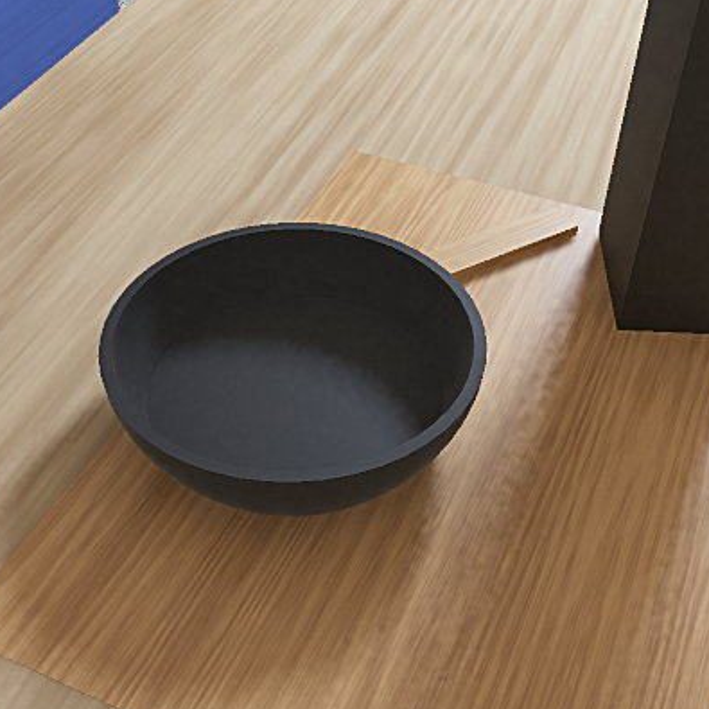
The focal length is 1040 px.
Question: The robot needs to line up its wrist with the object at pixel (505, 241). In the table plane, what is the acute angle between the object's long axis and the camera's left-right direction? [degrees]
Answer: Approximately 31 degrees

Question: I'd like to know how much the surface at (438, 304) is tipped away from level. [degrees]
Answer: Approximately 76 degrees

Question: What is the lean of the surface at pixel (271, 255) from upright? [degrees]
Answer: Approximately 15 degrees

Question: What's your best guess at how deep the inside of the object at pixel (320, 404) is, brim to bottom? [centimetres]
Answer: Approximately 2.6 cm

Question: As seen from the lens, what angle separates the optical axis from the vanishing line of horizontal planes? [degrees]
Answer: Approximately 43 degrees

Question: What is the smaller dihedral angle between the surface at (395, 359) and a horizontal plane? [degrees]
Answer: Approximately 0 degrees

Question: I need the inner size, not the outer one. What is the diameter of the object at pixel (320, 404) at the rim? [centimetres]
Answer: Approximately 12.1 cm

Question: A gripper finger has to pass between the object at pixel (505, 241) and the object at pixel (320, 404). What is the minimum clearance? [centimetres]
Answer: Approximately 1.8 cm

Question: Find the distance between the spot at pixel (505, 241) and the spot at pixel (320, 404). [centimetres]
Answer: Approximately 12.5 cm

